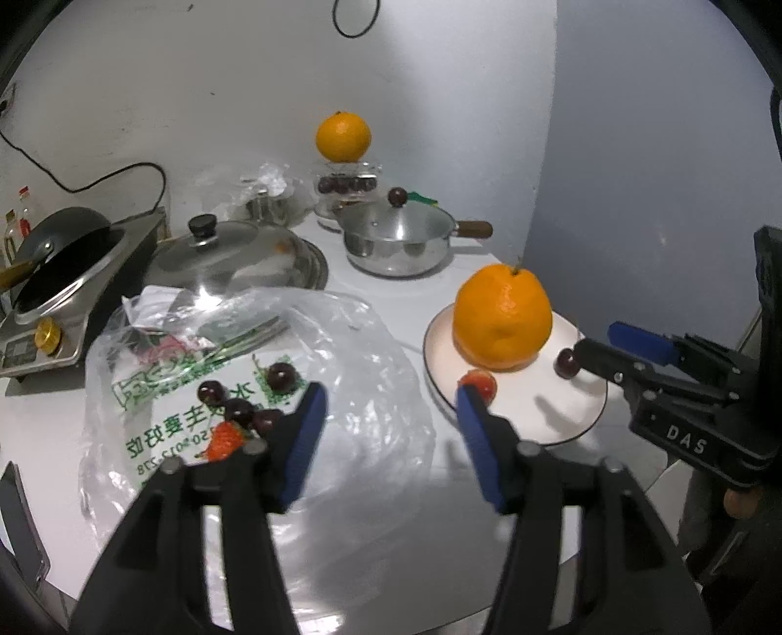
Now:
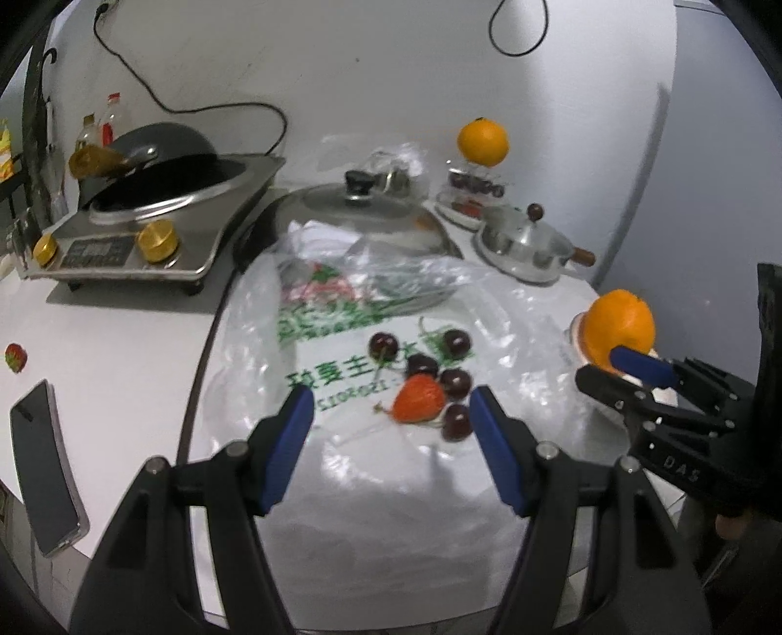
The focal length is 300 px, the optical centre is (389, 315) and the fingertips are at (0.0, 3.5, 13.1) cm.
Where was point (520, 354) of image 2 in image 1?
[343, 379]
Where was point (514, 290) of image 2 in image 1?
[335, 307]
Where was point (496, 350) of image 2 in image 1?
[324, 376]
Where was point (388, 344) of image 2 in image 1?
[211, 392]
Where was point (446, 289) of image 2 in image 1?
[266, 321]
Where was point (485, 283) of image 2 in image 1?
[298, 307]
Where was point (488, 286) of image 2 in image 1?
[303, 309]
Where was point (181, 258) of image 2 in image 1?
[64, 346]
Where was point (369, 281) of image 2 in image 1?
[195, 332]
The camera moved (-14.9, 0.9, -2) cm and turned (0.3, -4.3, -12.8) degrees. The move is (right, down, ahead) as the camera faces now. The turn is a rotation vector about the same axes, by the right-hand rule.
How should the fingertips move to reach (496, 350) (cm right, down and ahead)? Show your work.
Same point in image 1: (324, 376)
Lens distortion: small
Without the rotation = (324, 376) rotated by (-0.3, 4.3, 12.8) degrees = (335, 363)
Shift in x = 335 - 496 = -161 px
Pixels from centre = 335 - 389 = -54 px
Depth = (focal length × move right - pixels from centre × move ahead) / shift = (300 × (-14.9) - (-54) × (-2)) / (-161) = (-4470 - 108) / (-161) = -4578 / (-161) = 28.4 cm
Right of the camera ≈ 10.6 cm
Down from the camera ≈ 3.5 cm
Offset = (right, down, depth) - fingertips = (10.6, 3.5, 28.4) - (0.0, 3.5, 13.1) = (10.6, 0.0, 15.3) cm
Between the fingers? no
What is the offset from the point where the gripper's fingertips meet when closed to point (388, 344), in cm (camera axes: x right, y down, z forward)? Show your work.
Same point in image 1: (211, 392)
Lens distortion: too large to triangulate
Depth ≈ 25.1 cm
Right of the camera = (x - centre x) × depth / focal length = (388 - 389) × 25.1 / 300 = -0.1 cm
Down from the camera = (y - centre y) × depth / focal length = (344 - 315) × 25.1 / 300 = 2.4 cm
Offset = (right, down, depth) - fingertips = (-0.1, 2.4, 25.1) - (0.0, 3.5, 13.1) = (-0.1, -1.1, 12.0) cm
Between the fingers? no
